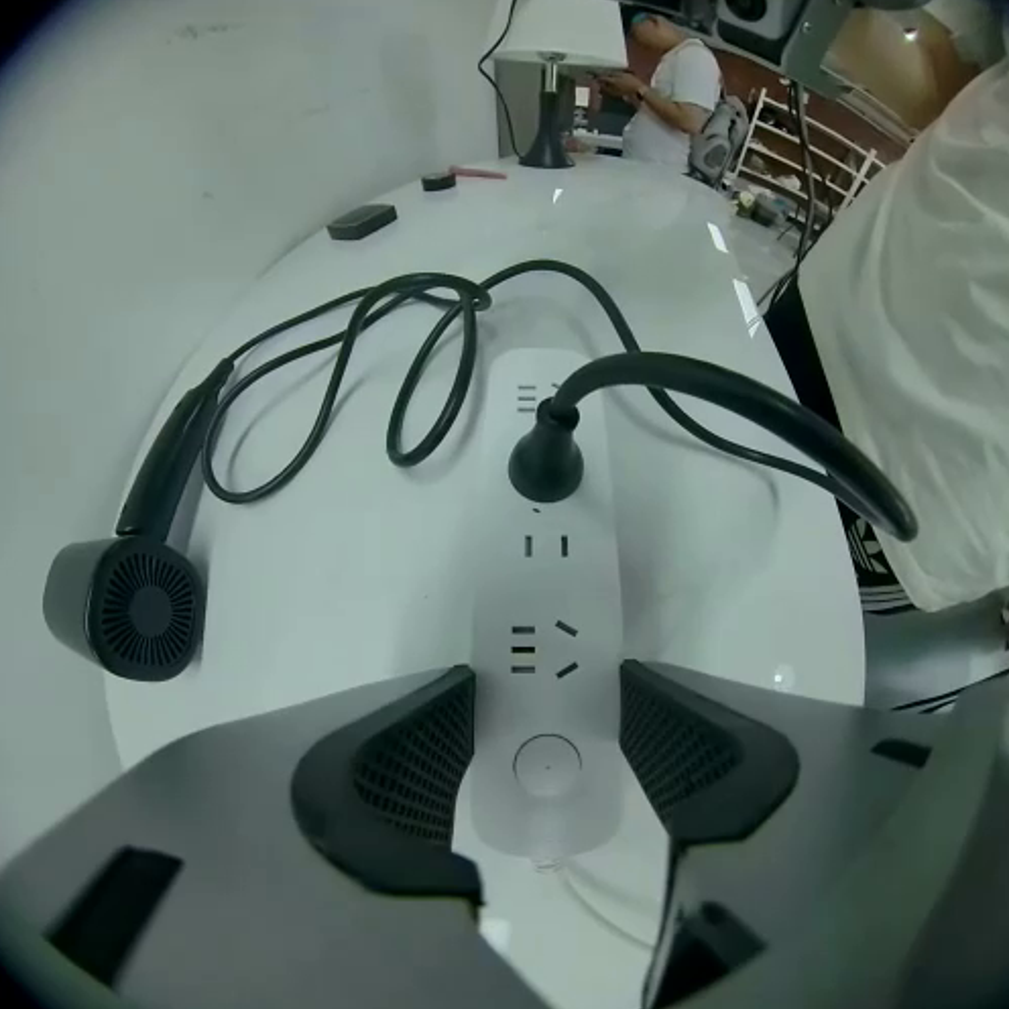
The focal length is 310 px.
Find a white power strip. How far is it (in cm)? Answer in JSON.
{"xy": [546, 627], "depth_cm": 10.8}
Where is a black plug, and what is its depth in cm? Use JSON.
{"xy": [546, 468], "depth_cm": 11.6}
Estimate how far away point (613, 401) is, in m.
0.168
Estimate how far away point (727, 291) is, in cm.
21.9
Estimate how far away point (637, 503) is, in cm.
14.9
